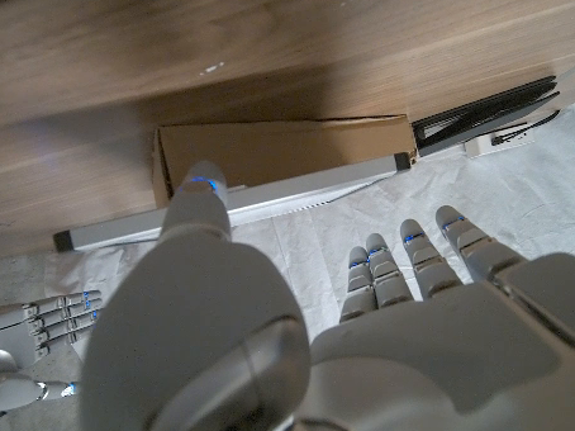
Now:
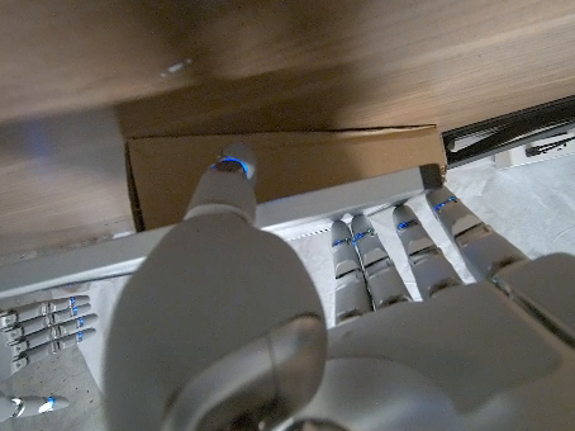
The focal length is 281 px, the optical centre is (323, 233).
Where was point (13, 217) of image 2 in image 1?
[31, 209]
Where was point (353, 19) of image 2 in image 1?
[335, 34]
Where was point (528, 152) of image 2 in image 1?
[494, 141]
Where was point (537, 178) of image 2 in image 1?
[503, 165]
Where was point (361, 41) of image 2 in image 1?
[340, 48]
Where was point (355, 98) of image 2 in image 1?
[337, 91]
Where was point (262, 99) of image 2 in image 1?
[267, 92]
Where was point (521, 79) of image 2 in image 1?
[467, 74]
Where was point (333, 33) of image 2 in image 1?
[321, 43]
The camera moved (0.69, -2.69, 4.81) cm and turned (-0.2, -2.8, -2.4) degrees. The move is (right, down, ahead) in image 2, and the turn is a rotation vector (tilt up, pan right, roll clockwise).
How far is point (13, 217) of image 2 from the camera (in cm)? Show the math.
Match in image 1: (31, 209)
Lens distortion: small
Without the rotation = (31, 209) rotated by (0.2, 2.8, 2.4) degrees = (59, 198)
Parallax in x = 59 - 13 = 46 px
Pixels from centre = 59 - 323 = -264 px
Depth = (focal length × move right - pixels from centre × move ahead) / parallax = (281 × 0.69 - (-264) × 4.81) / 46 = (193.89 - (-1269.84)) / 46 = 1463.73 / 46 = 31.8 cm
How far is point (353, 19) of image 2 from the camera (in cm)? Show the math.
Match in image 1: (335, 34)
Lens distortion: small, but non-square pixels can throw off triangulation
Depth ≈ 10.4 cm
